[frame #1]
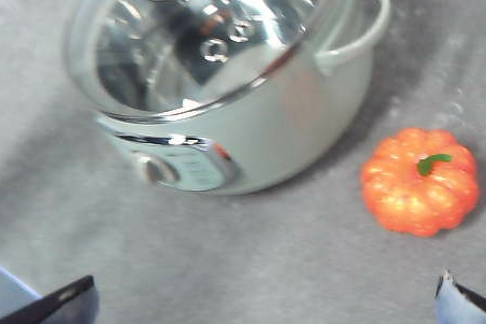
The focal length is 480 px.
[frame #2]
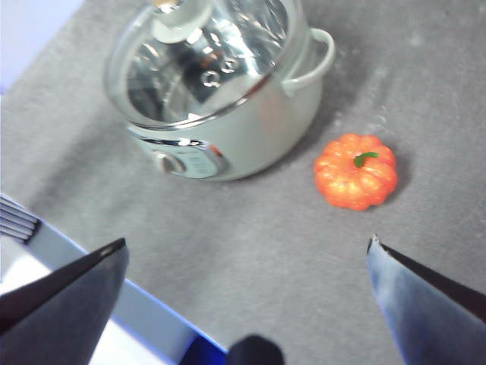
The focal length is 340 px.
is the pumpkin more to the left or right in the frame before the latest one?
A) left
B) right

B)

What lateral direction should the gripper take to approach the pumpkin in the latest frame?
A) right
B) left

A)

